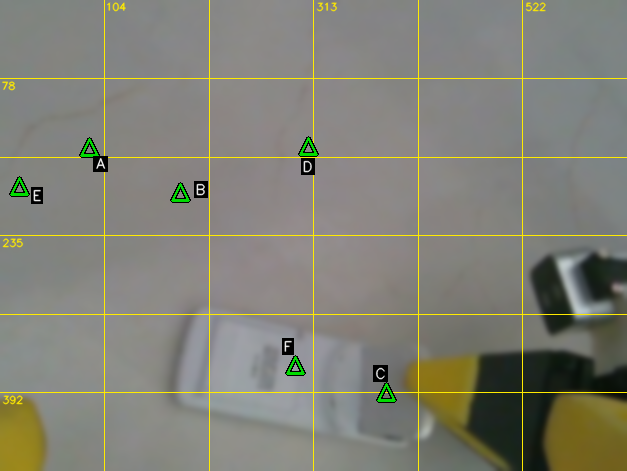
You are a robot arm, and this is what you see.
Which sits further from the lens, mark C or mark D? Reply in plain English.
As for mark D and mark C, the farther away is mark D.

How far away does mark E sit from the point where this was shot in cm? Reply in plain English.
The distance between the lens and mark E is 28 cm.

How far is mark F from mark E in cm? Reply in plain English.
A string stretched from mark F to mark E would measure 19 cm.

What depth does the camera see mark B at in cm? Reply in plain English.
Looking through the camera, mark B is about 32 cm away.

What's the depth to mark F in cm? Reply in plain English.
Along the camera's viewing axis, mark F is 29 cm out.

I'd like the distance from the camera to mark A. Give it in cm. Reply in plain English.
The z-distance from the camera to mark A is 30 cm.

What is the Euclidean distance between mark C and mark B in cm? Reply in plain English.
Taking depth into account, mark C and mark B are 17 cm apart.

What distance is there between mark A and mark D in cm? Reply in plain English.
A string stretched from mark A to mark D would measure 15 cm.

